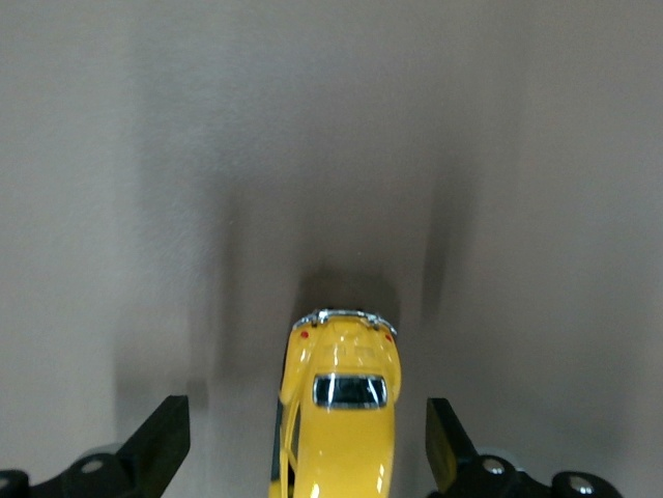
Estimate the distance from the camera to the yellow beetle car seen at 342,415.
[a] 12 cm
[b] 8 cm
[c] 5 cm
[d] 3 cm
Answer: [a]
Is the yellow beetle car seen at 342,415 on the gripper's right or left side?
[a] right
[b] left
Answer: [a]
